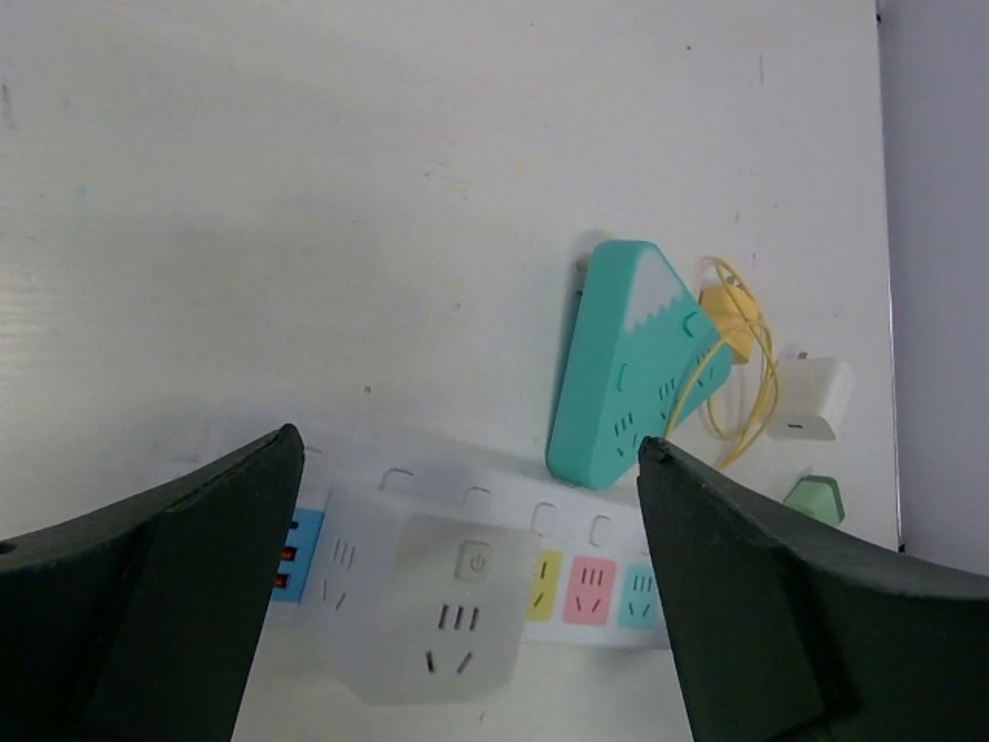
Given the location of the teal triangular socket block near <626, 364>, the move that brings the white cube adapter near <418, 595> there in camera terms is 9 centimetres right, 7 centimetres up and 13 centimetres forward.
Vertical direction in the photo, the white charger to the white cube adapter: down.
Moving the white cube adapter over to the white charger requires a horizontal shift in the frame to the right.
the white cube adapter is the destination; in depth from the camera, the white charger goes closer
